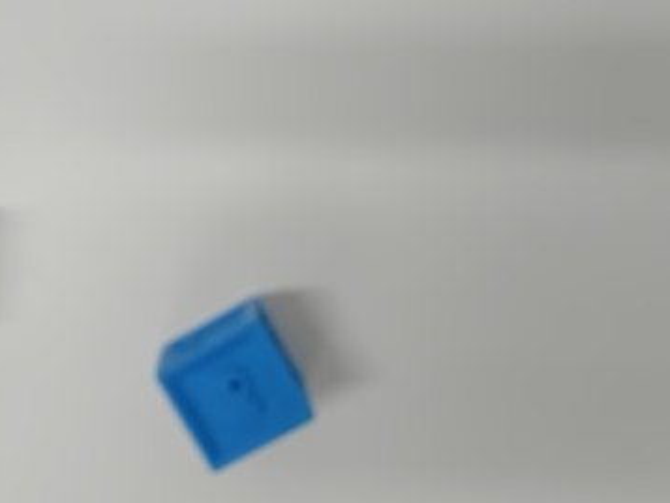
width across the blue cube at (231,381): 5cm
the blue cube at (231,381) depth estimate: 42cm
